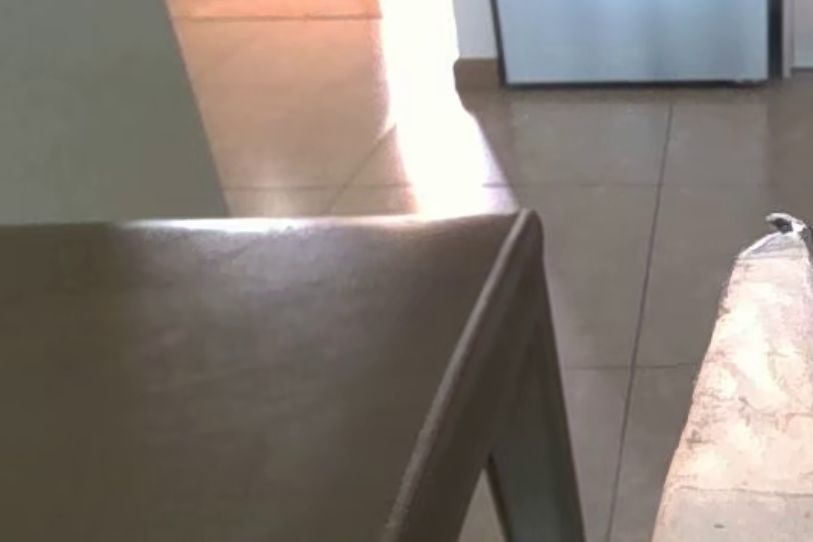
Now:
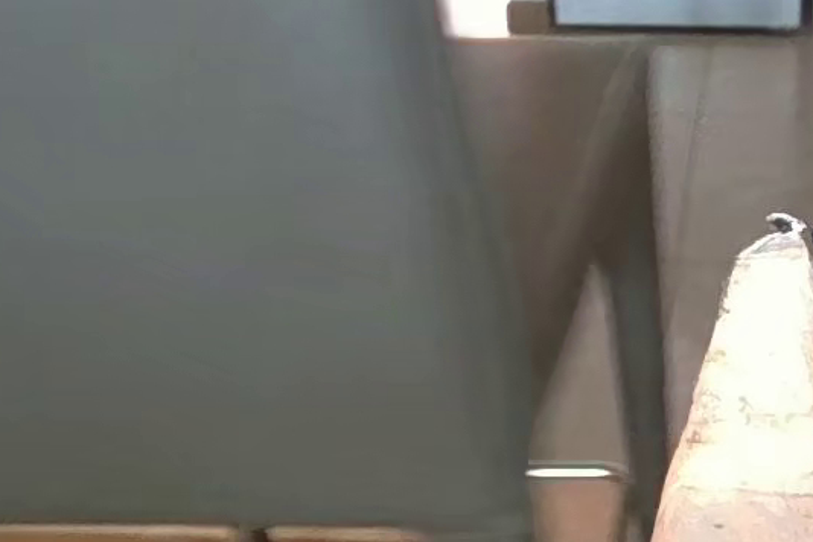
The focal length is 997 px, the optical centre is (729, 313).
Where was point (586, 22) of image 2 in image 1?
[538, 80]
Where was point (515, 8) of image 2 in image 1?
[462, 67]
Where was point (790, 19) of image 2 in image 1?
[758, 70]
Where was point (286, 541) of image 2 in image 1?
out of view
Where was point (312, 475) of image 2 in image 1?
out of view
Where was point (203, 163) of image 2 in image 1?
out of view
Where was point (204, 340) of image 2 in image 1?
out of view
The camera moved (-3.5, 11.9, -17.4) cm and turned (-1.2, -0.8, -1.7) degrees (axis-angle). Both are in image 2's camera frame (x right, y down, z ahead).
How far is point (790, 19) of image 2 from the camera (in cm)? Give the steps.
In image 1: (758, 70)
Lens distortion: small
Corrected for the turn = (758, 70) rotated by (1.2, 0.8, 1.7) degrees = (780, 49)
Shift in y = 49 − 19 = 30 px
Pixels from centre = 49 − 313 = -264 px
Depth = (focal length × move down − pixels from centre × move ahead) ÷ shift = (997 × 11.9 − (-264) × (-17.4)) ÷ 30 = (11864.3 − 4593.6) ÷ 30 = 7270.7 ÷ 30 = 242.4 cm
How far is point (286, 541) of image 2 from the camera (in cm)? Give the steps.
In image 1: out of view, so can't triangulate
Depth by eye ≈ 105.2 cm
